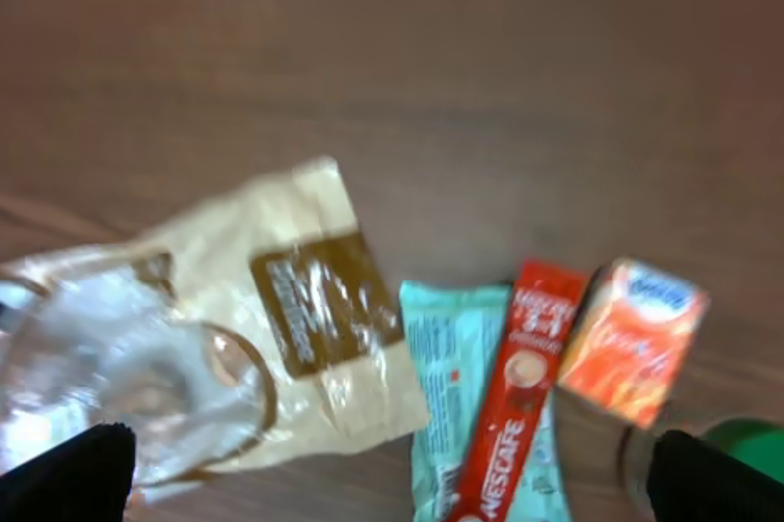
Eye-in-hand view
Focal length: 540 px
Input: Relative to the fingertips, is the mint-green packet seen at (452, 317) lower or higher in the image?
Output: higher
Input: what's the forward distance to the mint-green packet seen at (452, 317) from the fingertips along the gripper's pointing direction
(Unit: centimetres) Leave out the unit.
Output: 16.9
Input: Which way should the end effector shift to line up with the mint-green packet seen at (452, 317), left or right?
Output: right
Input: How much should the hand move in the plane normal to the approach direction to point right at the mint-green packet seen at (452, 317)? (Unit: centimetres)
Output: right: 2.9; down: 7.2
